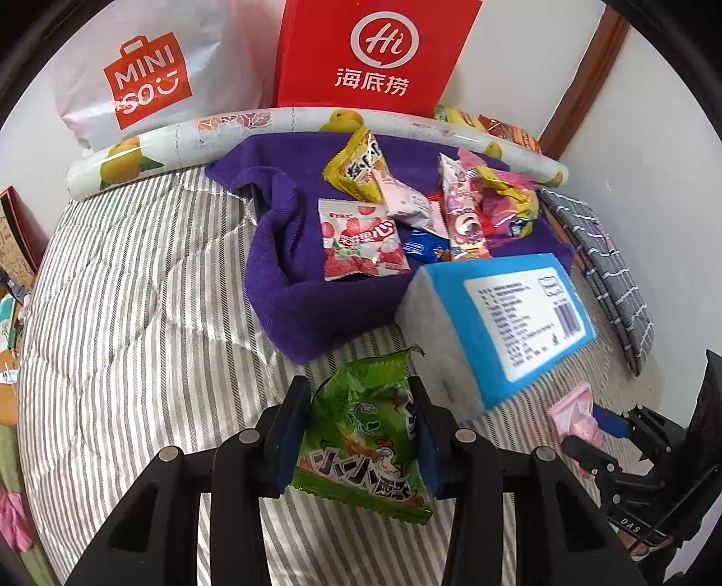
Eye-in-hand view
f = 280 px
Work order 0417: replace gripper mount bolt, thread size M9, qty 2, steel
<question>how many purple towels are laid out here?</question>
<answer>just one</answer>
<question>closest to cam between point (184,341) and point (430,231)?</question>
<answer>Point (184,341).</answer>
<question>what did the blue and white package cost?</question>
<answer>can't tell the price from the photo</answer>
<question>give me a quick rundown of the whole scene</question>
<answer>Two black grippers are working over a striped quilted cover, the near one holding a green snack bag and the one at right holding a small pink packet. Several small wrapped snacks sit on a purple cloth, with a blue and white package beside it. A long patterned roll, a white shopping bag and a red bag are at the back.</answer>
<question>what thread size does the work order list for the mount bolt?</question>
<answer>M9</answer>
<question>Is point (427,458) less than 5 cm away from where the picture was taken? (yes/no)</question>
<answer>No.</answer>
<question>Tell me the distance from the viewpoint to point (435,123). Roughly is fine.</question>
<answer>About 30 cm.</answer>
<question>Tell which is farther away: the striped bed cover @ (135,315) or the green snack bag @ (363,439).</question>
<answer>The striped bed cover.</answer>
